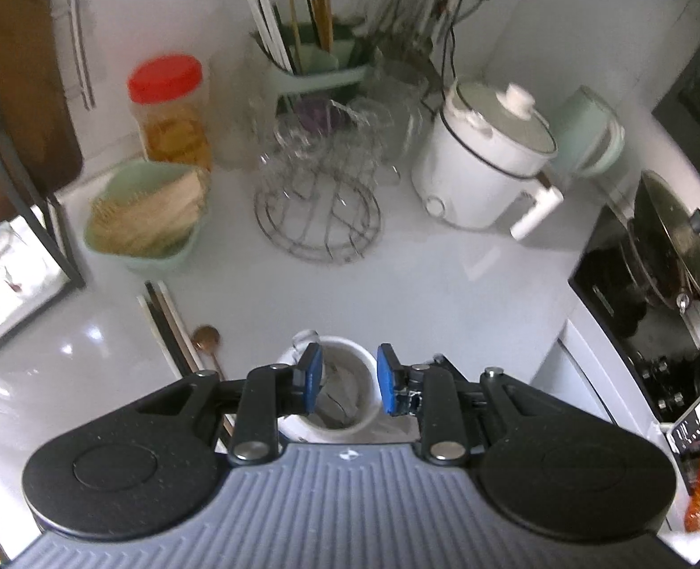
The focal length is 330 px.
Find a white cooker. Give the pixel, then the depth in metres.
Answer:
(480, 172), 0.399 metres

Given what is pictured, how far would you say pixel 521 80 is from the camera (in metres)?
0.807

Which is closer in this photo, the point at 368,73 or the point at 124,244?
the point at 124,244

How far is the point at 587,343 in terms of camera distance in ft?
1.550

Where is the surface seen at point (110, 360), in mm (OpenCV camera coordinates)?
(-258, 84, 287)

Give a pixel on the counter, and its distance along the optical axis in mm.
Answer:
(440, 284), 444 mm

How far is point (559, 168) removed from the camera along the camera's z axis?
0.629 m

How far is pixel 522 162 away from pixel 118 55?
529 millimetres

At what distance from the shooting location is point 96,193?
0.372 metres

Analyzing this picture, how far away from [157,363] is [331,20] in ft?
1.512

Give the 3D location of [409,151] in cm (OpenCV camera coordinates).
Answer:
(10.8, -23.7, 56.0)

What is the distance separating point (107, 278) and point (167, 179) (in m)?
0.143

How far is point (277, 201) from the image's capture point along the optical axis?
1.435ft

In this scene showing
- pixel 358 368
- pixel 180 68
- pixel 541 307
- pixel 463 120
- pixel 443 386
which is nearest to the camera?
pixel 443 386

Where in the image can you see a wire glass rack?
(318, 217)

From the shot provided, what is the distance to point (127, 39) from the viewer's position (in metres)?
0.246

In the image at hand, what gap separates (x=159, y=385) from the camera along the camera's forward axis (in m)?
0.294

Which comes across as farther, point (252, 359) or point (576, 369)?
point (576, 369)

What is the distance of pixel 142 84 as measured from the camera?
265 millimetres

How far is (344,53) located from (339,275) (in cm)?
34.7

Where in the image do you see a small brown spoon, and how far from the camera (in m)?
(207,340), 0.330 m
